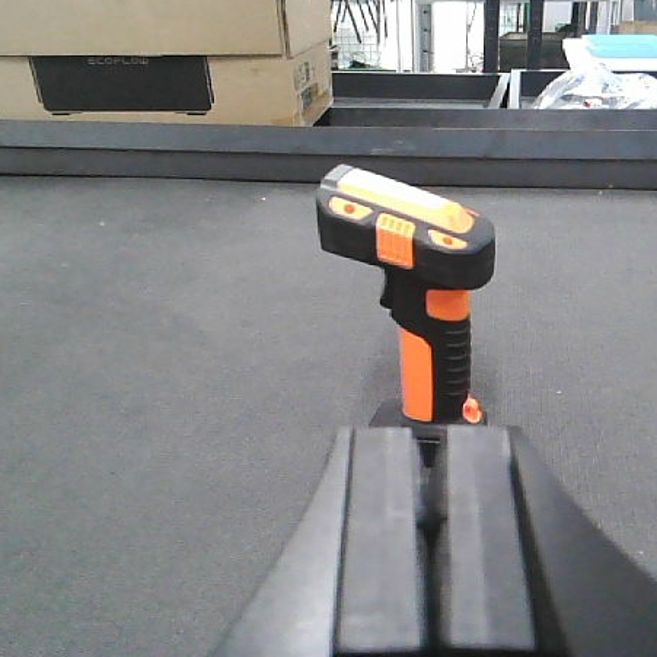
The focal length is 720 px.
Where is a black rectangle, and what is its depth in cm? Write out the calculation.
Location: (83, 82)
Edge pixels: (37, 84), (210, 84)
Span in the image = 210 - 37 = 173 px
Actual span ≈ 23.8 cm
Distance from the camera = focal length * actual span / span in the image = 720 * 23.8 / 173 = 99.1 cm
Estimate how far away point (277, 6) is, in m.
0.920
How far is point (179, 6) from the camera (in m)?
0.925
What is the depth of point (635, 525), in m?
0.415
